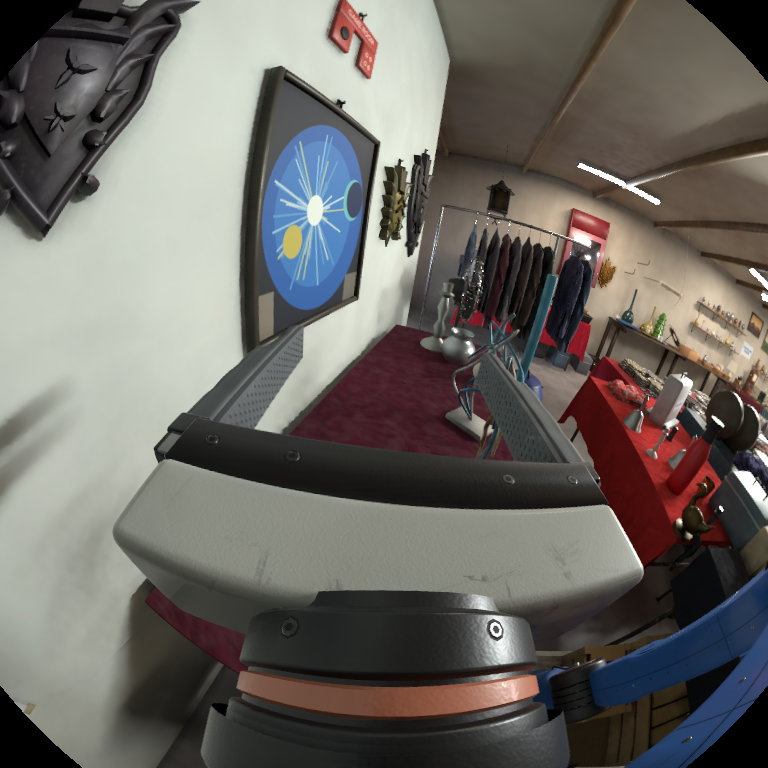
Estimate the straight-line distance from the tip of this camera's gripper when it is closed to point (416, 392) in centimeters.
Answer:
85.3

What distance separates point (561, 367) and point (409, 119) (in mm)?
3655

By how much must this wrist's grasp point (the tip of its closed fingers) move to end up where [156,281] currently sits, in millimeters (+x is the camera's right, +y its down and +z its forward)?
(-321, -120, 97)

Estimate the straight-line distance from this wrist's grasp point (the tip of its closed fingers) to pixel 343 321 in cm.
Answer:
85.3

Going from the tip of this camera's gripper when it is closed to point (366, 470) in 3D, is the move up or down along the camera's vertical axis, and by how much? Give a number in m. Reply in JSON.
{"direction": "down", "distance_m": 0.043}

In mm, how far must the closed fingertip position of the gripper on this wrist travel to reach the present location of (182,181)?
394

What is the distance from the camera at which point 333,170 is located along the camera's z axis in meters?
0.599

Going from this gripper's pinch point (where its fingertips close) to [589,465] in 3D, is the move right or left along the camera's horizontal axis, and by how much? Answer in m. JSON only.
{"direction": "right", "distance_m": 0.077}

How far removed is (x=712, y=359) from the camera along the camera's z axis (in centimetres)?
318.1

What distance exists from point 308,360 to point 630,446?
1422mm

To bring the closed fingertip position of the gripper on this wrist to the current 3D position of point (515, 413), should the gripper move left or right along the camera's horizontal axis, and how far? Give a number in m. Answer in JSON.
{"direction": "right", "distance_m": 0.063}

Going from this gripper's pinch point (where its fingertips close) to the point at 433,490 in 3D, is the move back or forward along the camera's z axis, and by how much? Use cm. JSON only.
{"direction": "back", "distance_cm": 13.9}

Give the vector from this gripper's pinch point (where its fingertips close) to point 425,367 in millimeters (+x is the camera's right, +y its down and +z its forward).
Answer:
(170, -49, 1035)

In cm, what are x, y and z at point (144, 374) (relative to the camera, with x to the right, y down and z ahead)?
(-34.6, -1.4, 32.7)

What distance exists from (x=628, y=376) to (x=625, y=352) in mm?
2790

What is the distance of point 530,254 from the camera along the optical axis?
1.857 meters

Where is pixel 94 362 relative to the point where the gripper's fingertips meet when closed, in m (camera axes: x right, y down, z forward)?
(-0.367, -0.005, 0.032)

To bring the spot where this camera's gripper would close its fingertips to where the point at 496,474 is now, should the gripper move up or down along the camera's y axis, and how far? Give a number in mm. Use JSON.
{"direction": "down", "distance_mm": 47}

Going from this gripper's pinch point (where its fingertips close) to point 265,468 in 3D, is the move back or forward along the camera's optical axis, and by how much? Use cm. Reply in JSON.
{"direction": "back", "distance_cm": 14.1}

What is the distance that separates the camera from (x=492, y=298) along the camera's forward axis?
211.8 centimetres
